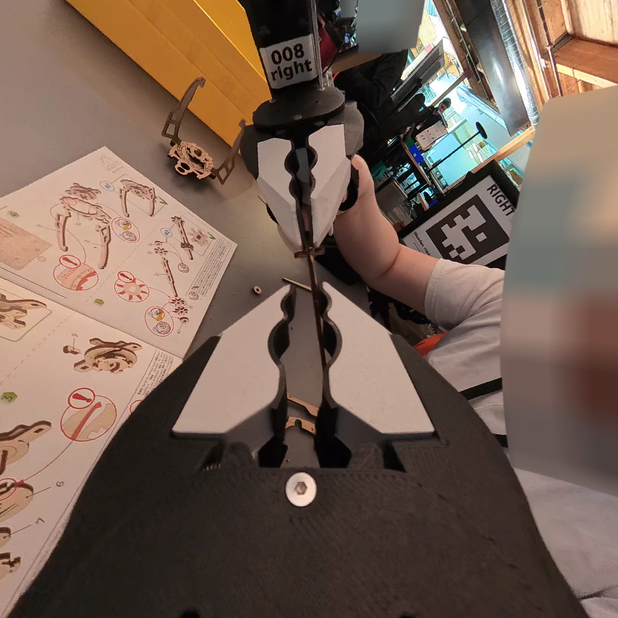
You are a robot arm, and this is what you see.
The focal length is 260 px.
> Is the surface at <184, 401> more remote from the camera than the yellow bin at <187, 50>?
no
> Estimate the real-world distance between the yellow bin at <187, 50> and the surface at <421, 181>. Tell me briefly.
It comes to 493 centimetres.
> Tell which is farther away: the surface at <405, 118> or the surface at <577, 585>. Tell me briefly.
The surface at <405, 118> is the farther one.
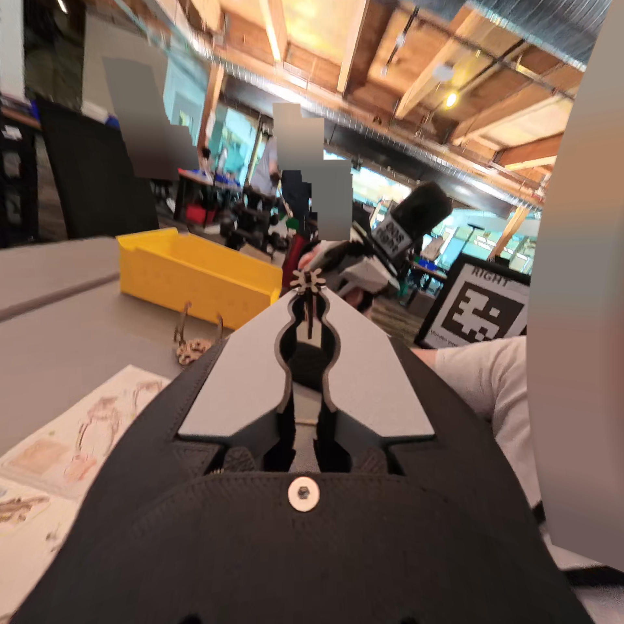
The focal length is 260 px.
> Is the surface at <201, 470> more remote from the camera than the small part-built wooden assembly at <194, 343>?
no
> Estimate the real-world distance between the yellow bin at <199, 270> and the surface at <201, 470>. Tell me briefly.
It comes to 46 centimetres.
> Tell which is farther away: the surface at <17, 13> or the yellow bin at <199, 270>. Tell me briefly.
The surface at <17, 13> is the farther one.
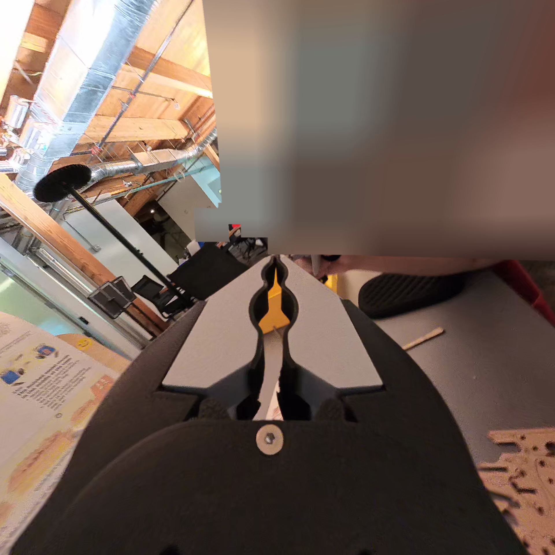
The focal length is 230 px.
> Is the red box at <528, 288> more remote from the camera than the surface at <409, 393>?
yes
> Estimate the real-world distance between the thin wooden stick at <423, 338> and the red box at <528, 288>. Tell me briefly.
It comes to 67 centimetres.
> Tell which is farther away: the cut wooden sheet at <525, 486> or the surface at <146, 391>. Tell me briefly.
The cut wooden sheet at <525, 486> is the farther one.
